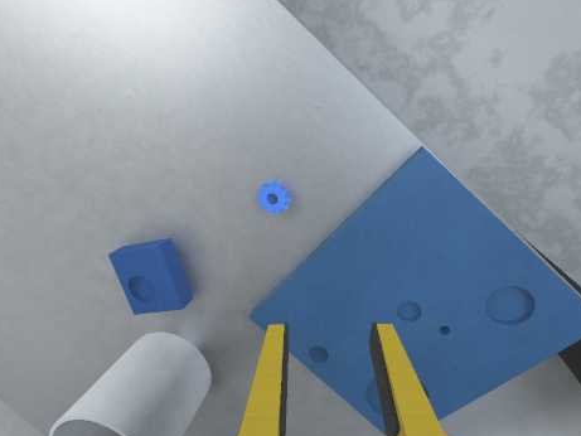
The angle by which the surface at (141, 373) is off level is 90°.
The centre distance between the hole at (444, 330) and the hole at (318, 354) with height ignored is 4 inches.
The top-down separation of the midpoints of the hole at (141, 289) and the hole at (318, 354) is 6 inches.
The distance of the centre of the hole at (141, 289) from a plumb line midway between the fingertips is 8 inches.
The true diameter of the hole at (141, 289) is 1 inch.
